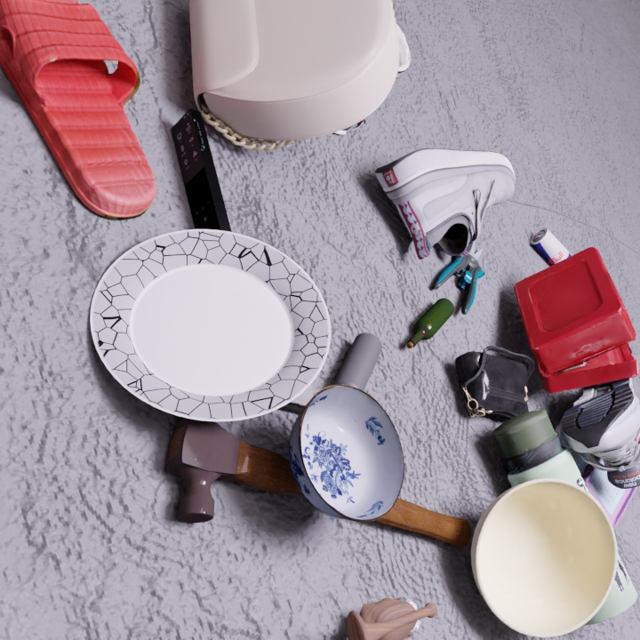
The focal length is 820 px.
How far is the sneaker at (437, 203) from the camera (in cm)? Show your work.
Opposite edges: (374, 175), (516, 175)
Actual size across the line of sight ≈ 18.1 cm
Size in the image = 516 - 374 = 142 px
Depth = focal length × actual size / size in the image = 820 × 18.1 / 142 = 104.5 cm
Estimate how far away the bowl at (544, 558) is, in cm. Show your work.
Opposite edges: (544, 479), (544, 638)
Actual size across the line of sight ≈ 16.1 cm
Size in the image = 638 - 479 = 159 px
Depth = focal length × actual size / size in the image = 820 × 16.1 / 159 = 83.0 cm
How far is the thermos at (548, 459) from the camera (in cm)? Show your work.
Opposite edges: (512, 418), (624, 612)
Actual size across the line of sight ≈ 24.8 cm
Size in the image = √((624 - 512)² + (612 - 418)²) = 224 px
Depth = focal length × actual size / size in the image = 820 × 24.8 / 224 = 90.8 cm
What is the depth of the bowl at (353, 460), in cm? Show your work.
Opposite edges: (347, 385), (347, 519)
Actual size across the line of sight ≈ 11.1 cm
Size in the image = 519 - 385 = 134 px
Depth = focal length × actual size / size in the image = 820 × 11.1 / 134 = 67.9 cm
